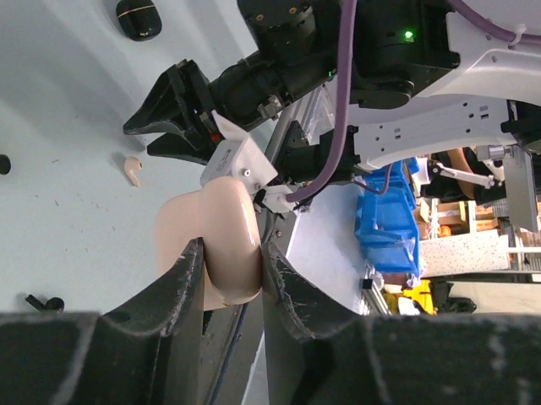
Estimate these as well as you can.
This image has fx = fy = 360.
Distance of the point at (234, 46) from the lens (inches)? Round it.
I'd estimate 22 in.
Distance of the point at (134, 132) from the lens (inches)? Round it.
I'd estimate 14 in.
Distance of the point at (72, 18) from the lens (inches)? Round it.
I'd estimate 13 in.
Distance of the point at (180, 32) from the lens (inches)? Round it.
I'd estimate 18 in.
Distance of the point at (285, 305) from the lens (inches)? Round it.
I'd estimate 3 in.
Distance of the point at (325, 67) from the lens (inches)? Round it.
I'd estimate 12 in.
